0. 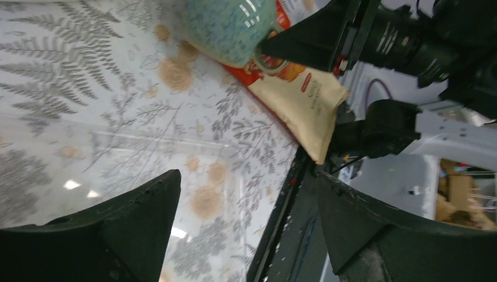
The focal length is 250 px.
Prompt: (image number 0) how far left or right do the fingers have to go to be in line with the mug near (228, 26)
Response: 2.1 cm left

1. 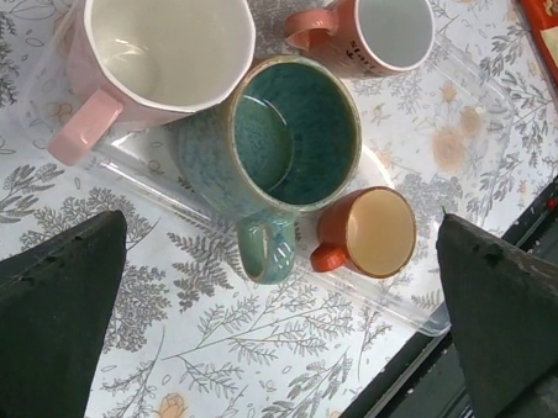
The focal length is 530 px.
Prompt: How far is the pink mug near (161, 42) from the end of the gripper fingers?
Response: 21.9 cm

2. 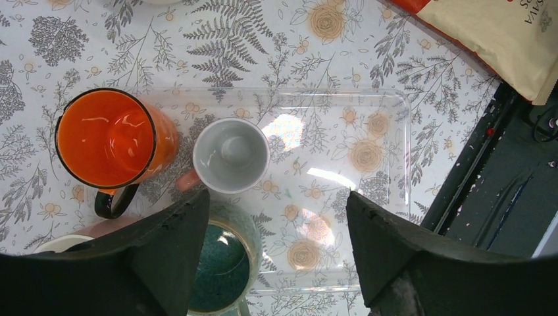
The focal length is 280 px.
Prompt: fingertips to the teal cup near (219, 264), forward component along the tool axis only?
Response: 4.0 cm

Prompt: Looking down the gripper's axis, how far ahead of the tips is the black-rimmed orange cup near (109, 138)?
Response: 14.3 cm

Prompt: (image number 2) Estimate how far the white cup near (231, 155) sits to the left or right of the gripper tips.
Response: 5.6 cm left

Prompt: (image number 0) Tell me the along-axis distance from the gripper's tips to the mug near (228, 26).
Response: 19.3 cm

